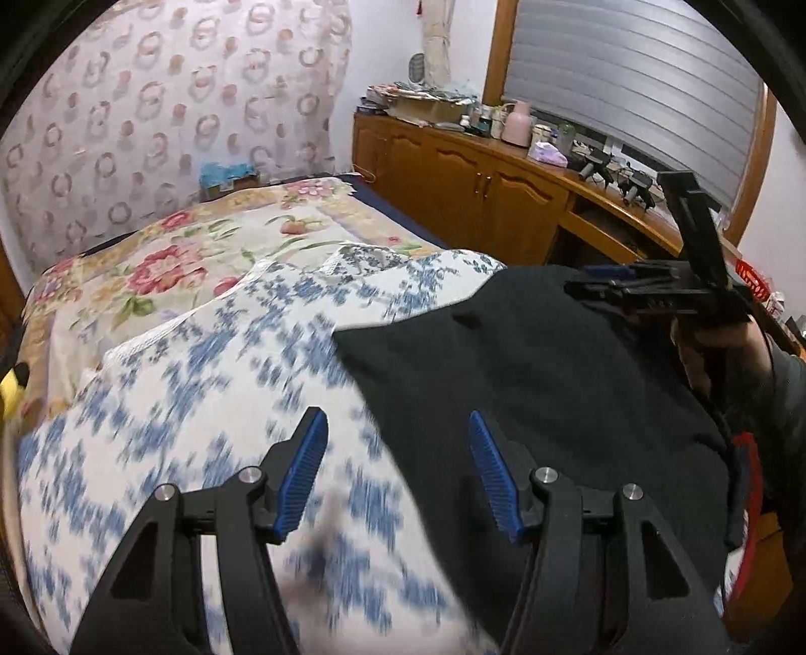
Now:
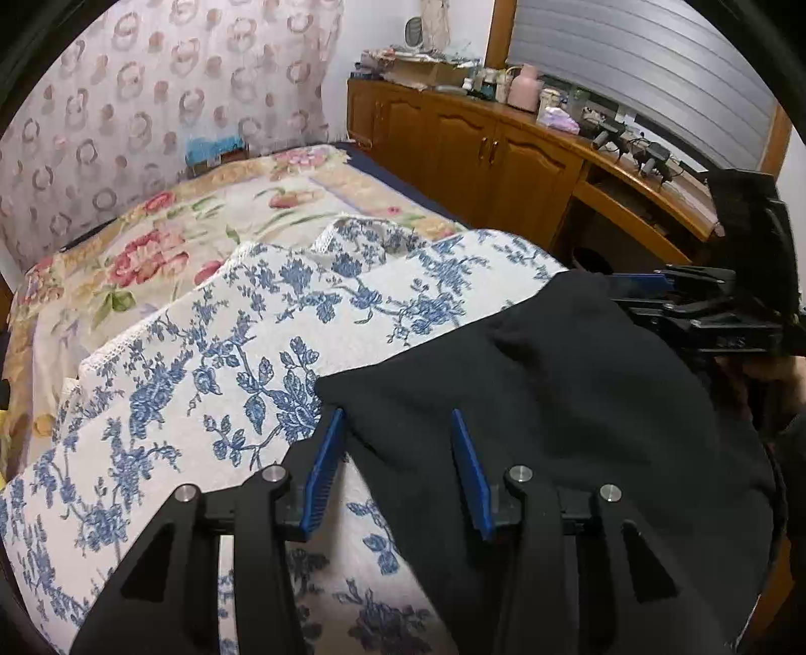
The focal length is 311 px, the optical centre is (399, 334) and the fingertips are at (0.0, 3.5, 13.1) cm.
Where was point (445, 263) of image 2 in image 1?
[425, 272]
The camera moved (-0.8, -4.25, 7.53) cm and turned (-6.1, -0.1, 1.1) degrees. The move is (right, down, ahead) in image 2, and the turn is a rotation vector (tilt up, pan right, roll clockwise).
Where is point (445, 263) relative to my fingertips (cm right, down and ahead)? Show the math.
Same point in image 1: (425, 272)
Lens distortion: small
With the camera's turn undone = (425, 272) rotated by (6.1, 0.1, -1.1) degrees = (425, 236)
Parallax in y = 236 - 263 = -27 px
Pixels from centre = 236 - 334 = -98 px
Depth = (focal length * move down - pixels from centre * move ahead) / parallax = (311 * (-4.25) - (-98) * 7.53) / (-27) = (-1321.75 - (-737.94)) / (-27) = -583.81 / (-27) = 21.6 cm
Right of the camera ~ 3.3 cm
Down from the camera ~ -5.1 cm
From the fingertips = (right, down, depth) - fingertips = (3.3, -5.1, 21.6) - (0.0, 3.5, 13.1) = (3.3, -8.6, 8.5) cm
Between the fingers? no
